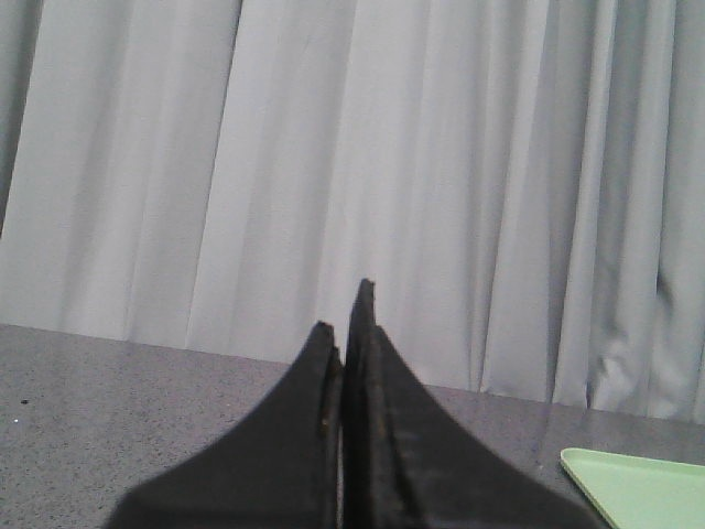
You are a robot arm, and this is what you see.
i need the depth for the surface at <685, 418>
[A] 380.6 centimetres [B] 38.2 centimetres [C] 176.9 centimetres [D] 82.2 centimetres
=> [D] 82.2 centimetres
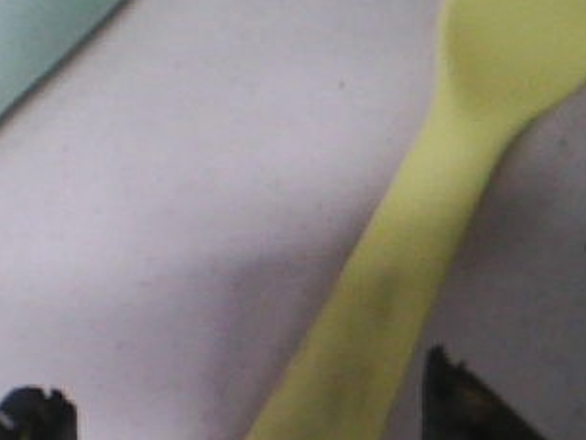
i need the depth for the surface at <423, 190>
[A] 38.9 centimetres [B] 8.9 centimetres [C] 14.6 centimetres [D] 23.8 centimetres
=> [C] 14.6 centimetres
